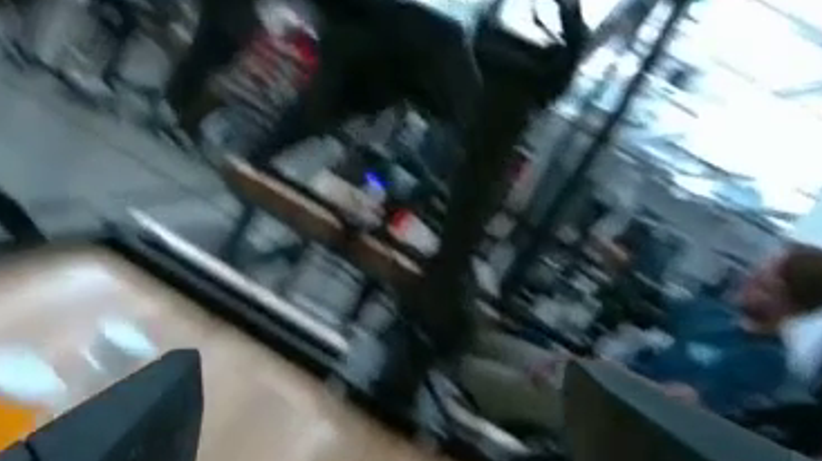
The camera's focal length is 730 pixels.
- I need the distance between the fingertips and the white cap at [16, 372].
- 321 millimeters
